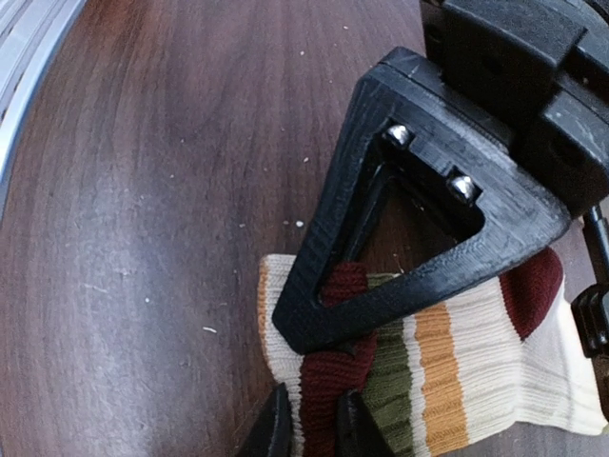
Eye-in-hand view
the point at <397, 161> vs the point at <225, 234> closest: the point at <397, 161>
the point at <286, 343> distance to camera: 9.1 cm
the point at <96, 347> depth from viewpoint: 8.3 cm
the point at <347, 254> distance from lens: 9.3 cm
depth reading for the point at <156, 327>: 9.1 cm
